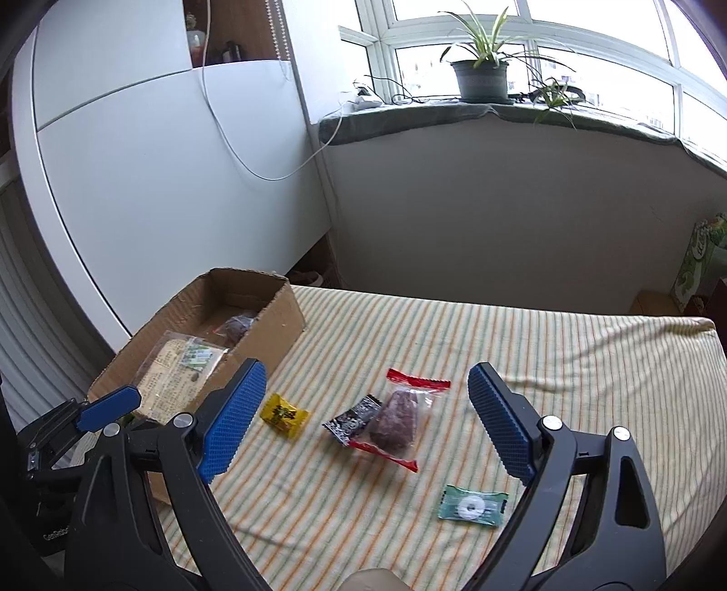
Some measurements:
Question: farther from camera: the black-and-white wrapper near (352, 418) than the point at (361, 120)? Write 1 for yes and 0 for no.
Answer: 0

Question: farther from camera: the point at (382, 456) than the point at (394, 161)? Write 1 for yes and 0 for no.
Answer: 0

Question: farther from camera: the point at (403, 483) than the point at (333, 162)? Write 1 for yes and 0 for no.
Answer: 0

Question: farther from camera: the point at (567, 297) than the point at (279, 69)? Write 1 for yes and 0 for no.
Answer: 1

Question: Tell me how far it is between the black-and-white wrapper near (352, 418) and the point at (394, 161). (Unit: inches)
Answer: 23.6 inches

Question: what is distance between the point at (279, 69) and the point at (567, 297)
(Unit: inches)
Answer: 38.1 inches

